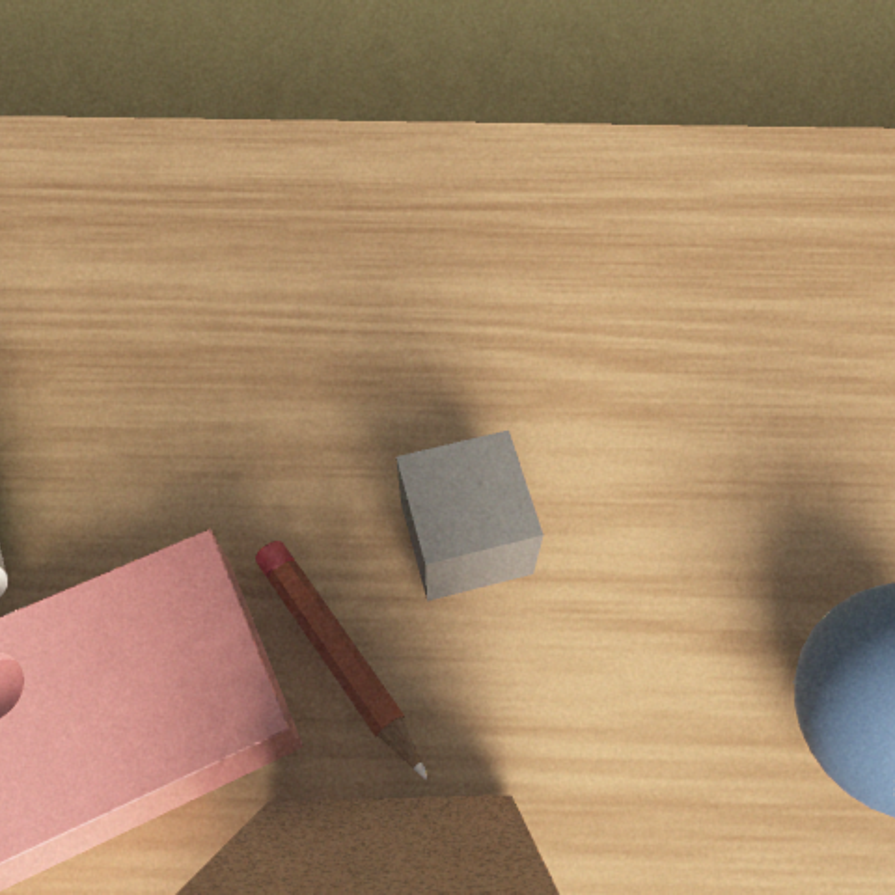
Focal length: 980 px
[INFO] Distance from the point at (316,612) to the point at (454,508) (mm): 57
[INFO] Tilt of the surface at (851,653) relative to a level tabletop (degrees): 52
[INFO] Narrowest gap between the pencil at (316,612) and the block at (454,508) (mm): 28
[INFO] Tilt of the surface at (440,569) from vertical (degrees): 1
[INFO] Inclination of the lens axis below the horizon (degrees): 64
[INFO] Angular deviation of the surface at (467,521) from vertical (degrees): 90
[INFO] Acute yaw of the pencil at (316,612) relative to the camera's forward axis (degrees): 37
